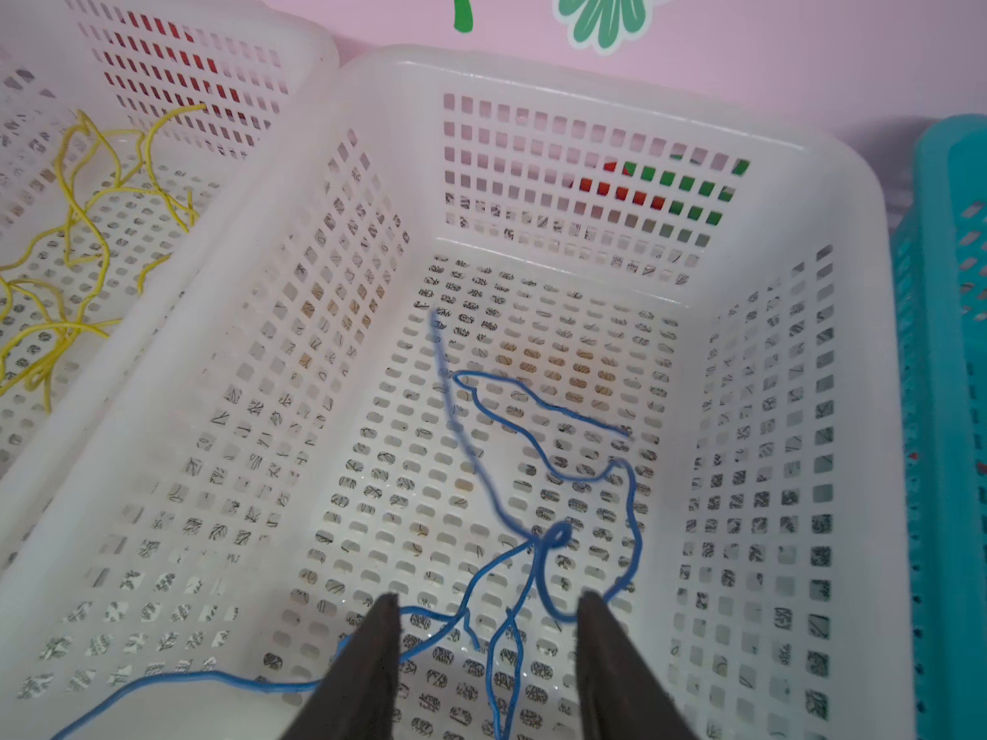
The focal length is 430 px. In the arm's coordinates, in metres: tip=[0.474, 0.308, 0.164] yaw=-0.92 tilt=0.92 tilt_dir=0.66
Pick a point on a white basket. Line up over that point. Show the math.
White basket: pixel (270, 492)
Going straight down, the gripper lands at: (486, 608)
Gap right in the image ≈ -0.108 m
Gap up in the image ≈ 0.051 m
Image right, in the arm's axes = (cos(yaw), sin(yaw)) = (cos(-0.92), sin(-0.92)) = (0.606, -0.796)
Image up, in the arm's axes = (-sin(yaw), cos(yaw)) = (0.796, 0.606)
Move = gap right × image right + gap up × image up = -0.108 × (0.606, -0.796) + 0.051 × (0.796, 0.606) = (-0.025, 0.117) m
Target = tip + move = (0.474, 0.308) + (-0.025, 0.117) = (0.449, 0.425) m
Length of the move = √((-0.025)² + 0.117²) = 0.120 m
Lined up already (within 0.02 m)? 0.120 ≥ 0.02, so no
